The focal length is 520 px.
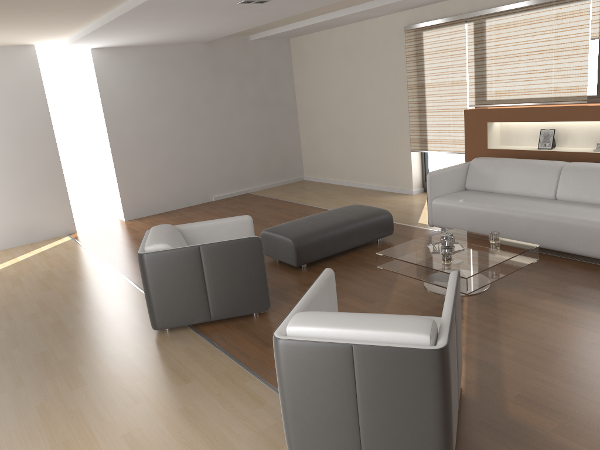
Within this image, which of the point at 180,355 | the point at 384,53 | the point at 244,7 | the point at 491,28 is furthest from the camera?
the point at 384,53

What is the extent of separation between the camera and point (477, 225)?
17.0ft

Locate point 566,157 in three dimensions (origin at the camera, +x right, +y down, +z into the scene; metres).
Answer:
(2.83, -0.71, 5.52)

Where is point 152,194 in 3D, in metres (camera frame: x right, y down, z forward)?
(-2.29, -0.47, 8.08)

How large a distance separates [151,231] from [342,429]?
2.50m

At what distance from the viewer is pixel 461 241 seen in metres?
4.37

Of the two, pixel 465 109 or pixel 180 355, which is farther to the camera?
pixel 465 109

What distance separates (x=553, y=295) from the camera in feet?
12.7

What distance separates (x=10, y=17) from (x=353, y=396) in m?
4.72

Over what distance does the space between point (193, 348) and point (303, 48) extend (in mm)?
6521

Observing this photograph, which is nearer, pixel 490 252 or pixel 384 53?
pixel 490 252

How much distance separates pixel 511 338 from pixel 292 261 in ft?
7.16

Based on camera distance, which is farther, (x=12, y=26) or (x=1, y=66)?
(x=1, y=66)

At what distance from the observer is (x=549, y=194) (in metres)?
5.09

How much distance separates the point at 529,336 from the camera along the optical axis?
3.33 meters

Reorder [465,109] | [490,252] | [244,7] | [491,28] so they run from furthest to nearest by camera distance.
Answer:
1. [465,109]
2. [491,28]
3. [244,7]
4. [490,252]

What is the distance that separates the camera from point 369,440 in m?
2.23

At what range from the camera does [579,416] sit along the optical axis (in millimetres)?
2543

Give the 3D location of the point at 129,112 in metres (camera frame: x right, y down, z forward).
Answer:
(-2.52, -1.67, 7.69)

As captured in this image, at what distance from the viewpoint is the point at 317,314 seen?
233 centimetres

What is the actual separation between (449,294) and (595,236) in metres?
2.45

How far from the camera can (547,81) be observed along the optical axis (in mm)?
5567

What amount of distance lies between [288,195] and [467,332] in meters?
5.28
